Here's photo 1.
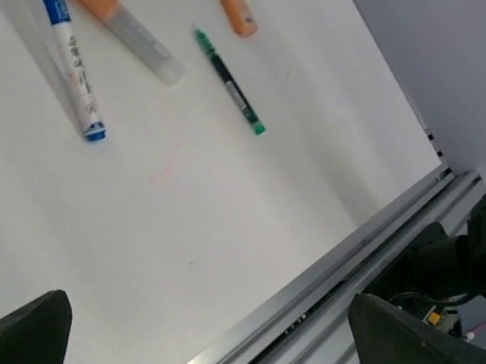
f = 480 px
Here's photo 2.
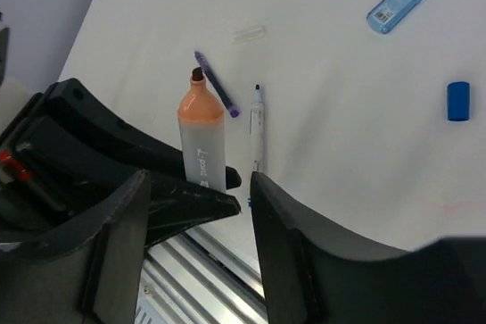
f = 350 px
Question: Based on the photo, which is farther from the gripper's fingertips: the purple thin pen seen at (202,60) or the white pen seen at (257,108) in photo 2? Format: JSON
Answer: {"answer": "purple thin pen"}

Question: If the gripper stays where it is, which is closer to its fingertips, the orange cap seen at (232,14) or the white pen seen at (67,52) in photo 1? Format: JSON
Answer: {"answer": "white pen"}

